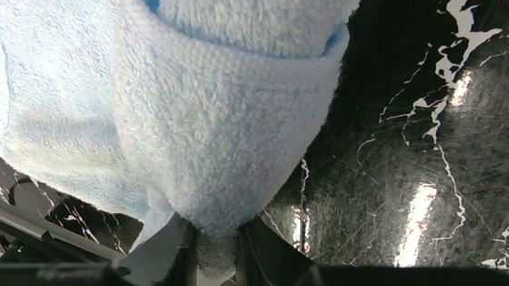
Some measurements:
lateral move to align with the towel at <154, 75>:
left by 0.6 in
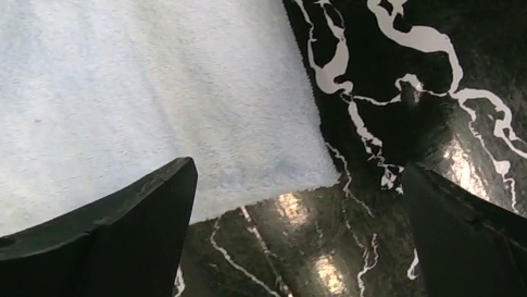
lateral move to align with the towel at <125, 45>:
left by 3.5 in
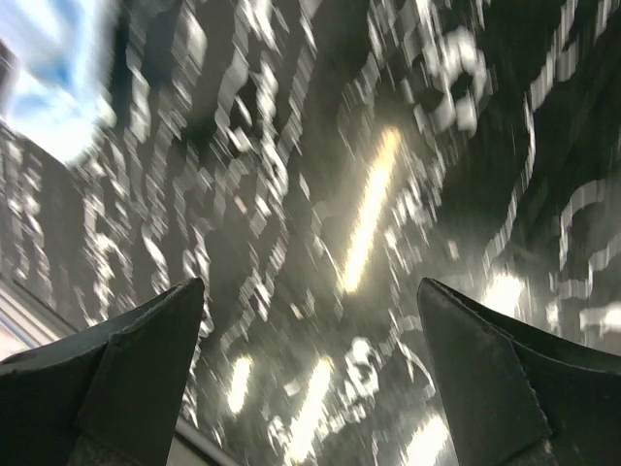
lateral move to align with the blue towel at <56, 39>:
left by 8.1 in
